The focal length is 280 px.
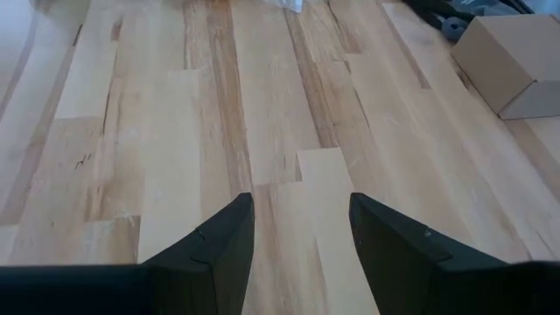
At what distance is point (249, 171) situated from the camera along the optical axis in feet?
0.83

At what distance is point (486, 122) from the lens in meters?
0.31

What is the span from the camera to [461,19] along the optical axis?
0.38 m

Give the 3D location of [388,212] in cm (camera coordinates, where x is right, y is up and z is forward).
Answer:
(3.5, -1.7, 8.8)

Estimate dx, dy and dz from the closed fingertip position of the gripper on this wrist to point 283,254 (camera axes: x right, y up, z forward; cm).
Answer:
(-0.6, -5.6, 10.9)

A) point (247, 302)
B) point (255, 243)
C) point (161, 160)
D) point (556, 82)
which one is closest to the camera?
point (247, 302)

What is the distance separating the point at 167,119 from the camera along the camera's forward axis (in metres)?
0.28

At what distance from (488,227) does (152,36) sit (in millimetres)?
404

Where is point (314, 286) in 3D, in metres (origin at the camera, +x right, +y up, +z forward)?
(0.027, -0.094, 0.207)

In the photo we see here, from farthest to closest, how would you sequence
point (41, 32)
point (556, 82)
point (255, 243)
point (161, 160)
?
1. point (41, 32)
2. point (556, 82)
3. point (161, 160)
4. point (255, 243)

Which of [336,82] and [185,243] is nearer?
[185,243]

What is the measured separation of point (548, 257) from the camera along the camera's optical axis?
0.23 meters

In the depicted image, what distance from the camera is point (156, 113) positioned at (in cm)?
28.0

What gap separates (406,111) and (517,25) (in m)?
0.17

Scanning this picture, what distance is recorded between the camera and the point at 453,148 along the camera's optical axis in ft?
0.94

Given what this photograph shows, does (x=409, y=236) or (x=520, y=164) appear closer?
(x=409, y=236)

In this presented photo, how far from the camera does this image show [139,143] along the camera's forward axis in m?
0.26

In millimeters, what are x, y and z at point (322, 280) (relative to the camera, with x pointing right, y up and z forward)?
(34, -91, 210)

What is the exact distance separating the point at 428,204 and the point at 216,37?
11.77 inches

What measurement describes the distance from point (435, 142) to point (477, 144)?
0.148 ft

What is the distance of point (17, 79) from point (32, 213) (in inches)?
6.38

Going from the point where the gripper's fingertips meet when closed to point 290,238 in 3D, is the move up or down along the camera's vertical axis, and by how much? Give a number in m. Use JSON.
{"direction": "down", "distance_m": 0.046}

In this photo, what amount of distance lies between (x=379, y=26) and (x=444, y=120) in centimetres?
16.8

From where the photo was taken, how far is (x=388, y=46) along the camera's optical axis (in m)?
0.37

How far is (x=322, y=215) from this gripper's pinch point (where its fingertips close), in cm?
13.4

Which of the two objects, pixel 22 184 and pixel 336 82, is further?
pixel 336 82

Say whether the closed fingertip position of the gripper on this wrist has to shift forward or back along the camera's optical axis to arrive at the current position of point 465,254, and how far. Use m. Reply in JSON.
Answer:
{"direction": "back", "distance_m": 0.046}
